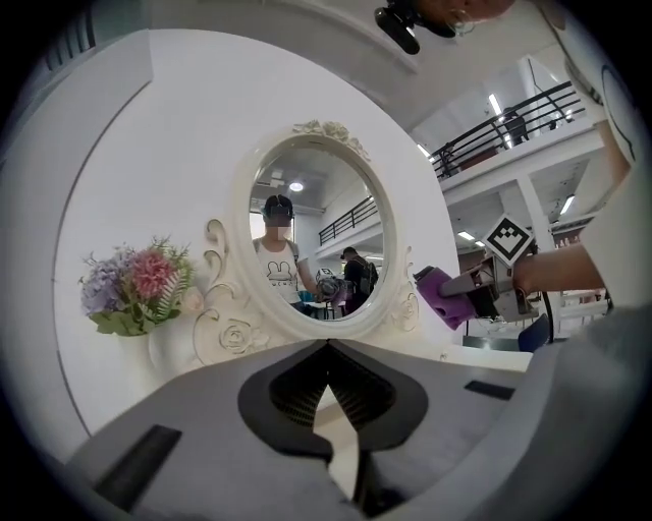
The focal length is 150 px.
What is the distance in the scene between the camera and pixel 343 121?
0.508 m

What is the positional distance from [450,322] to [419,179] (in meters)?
0.870

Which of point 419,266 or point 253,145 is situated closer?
point 253,145

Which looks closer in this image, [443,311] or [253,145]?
[443,311]

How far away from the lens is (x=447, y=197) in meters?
2.425

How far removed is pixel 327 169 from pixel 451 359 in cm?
79.1

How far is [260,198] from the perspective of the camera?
338 millimetres

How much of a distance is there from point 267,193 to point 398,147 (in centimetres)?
86.3

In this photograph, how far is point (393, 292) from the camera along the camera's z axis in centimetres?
45.8

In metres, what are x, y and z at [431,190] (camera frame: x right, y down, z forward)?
(0.702, -0.470, 0.859)

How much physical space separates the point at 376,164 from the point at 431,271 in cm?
48.5

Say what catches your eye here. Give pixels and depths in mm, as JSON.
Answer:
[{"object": "cloth", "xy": [441, 296], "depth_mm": 254}]

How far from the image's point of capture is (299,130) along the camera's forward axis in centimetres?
39.0

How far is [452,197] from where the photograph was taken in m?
2.327

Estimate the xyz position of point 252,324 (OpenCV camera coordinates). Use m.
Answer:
(-0.148, 0.126, 0.275)

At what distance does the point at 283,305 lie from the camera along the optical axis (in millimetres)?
302

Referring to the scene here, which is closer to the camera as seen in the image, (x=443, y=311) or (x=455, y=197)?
(x=443, y=311)

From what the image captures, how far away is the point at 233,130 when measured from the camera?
31.6cm
